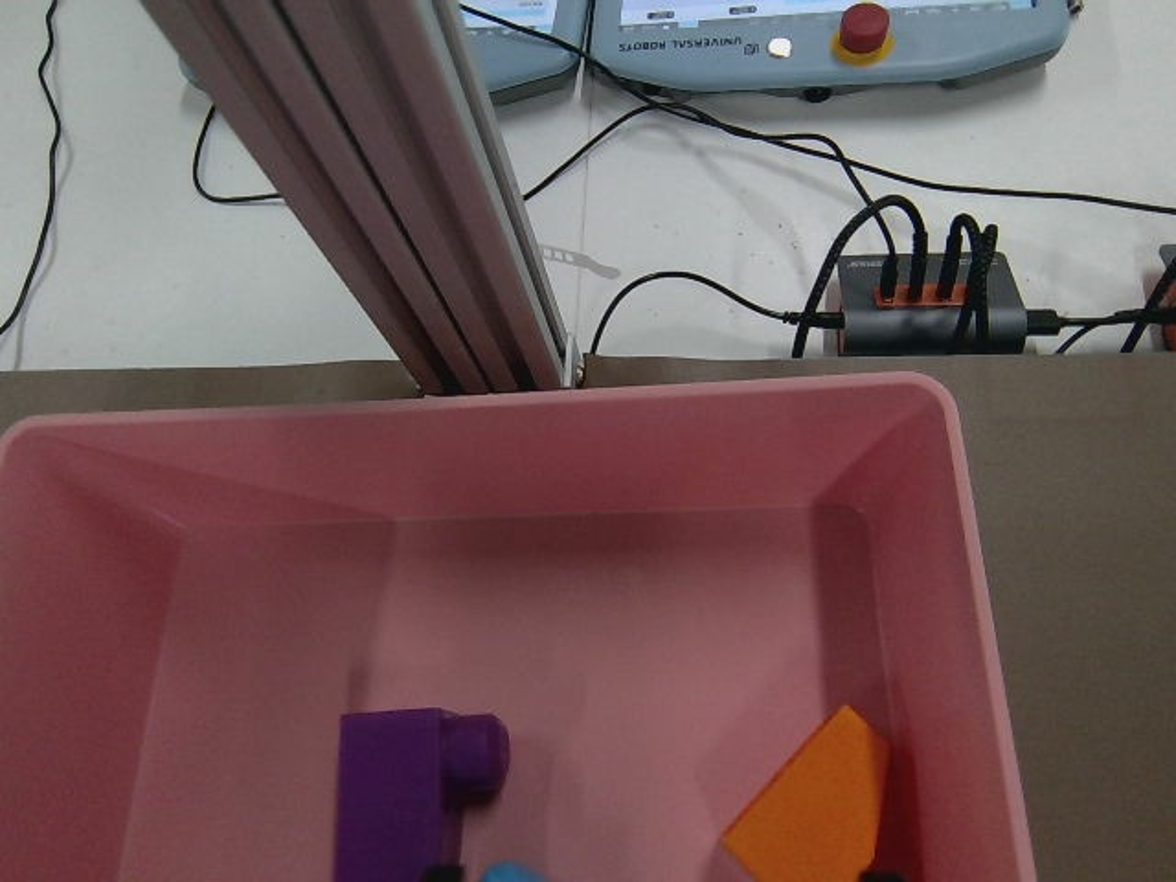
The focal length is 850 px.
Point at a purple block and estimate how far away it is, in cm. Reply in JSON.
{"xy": [414, 767], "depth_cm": 30.1}
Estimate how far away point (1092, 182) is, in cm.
51.3
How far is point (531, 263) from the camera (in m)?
0.304
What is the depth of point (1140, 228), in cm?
49.7
